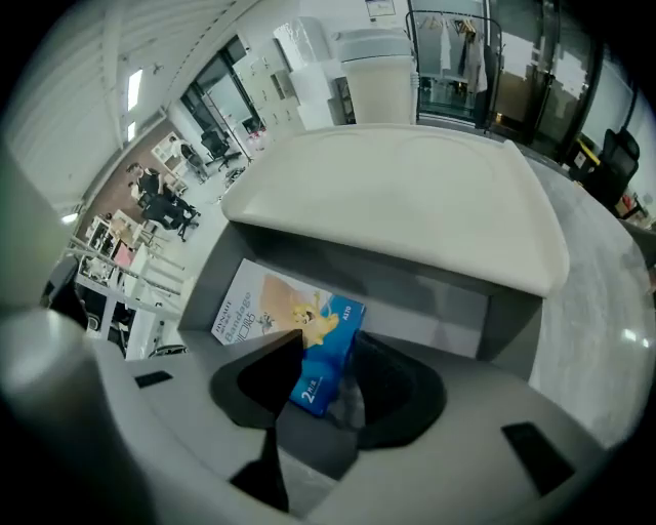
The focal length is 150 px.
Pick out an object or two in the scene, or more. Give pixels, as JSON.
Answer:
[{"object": "grey open box", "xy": [513, 320]}, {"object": "white-and-blue cardboard bandage box", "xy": [291, 318]}]

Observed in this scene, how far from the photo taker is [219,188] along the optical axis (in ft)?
8.888

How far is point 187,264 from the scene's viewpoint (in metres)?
1.954

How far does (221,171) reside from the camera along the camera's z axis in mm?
3206

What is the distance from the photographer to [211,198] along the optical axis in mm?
2635

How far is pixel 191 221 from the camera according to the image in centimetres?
239.4

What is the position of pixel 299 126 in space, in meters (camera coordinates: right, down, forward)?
(-0.426, -1.975, 1.887)

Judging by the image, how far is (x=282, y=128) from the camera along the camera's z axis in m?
2.003

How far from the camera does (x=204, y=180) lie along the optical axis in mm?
3460

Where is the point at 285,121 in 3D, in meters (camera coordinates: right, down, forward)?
(-0.655, -2.099, 1.869)

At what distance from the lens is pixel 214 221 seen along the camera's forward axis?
215.3 cm
